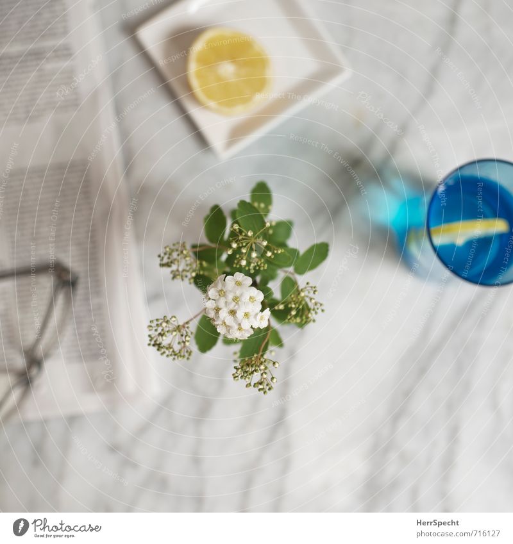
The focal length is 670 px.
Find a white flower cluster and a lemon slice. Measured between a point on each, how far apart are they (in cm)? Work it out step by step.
White flower cluster: at (236, 306), depth ≈ 36.8 cm
Lemon slice: at (228, 70), depth ≈ 48.1 cm
Offset in the image plane ≈ 16.5 cm
Depth offset = 48.1 - 36.8 = 11.3 cm
Total distance = √(offset in the image plane² + depth offset²) = √(16.5² + 11.3²) = 20.0 cm
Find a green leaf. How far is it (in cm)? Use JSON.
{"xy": [215, 224], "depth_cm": 42.8}
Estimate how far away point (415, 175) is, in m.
0.493
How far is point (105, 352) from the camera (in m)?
0.498
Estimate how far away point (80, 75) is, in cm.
49.5
